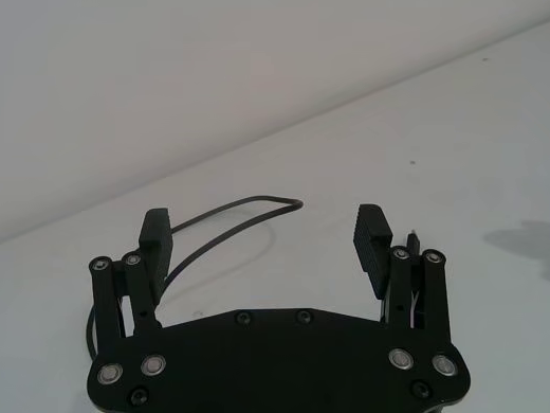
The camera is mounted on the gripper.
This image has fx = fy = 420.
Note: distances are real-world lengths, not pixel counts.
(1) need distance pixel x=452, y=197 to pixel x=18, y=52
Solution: 50.4 centimeters.
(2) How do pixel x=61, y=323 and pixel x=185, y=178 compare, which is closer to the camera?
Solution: Pixel x=61, y=323.
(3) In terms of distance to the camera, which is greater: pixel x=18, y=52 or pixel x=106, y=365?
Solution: Pixel x=18, y=52.
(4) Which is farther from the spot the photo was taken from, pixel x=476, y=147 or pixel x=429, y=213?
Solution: Pixel x=476, y=147.
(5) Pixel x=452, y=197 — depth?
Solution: 49.4 centimeters.
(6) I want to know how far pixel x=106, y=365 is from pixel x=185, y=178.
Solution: 48.2 centimeters.
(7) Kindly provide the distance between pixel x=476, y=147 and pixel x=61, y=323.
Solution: 55.0 centimeters.
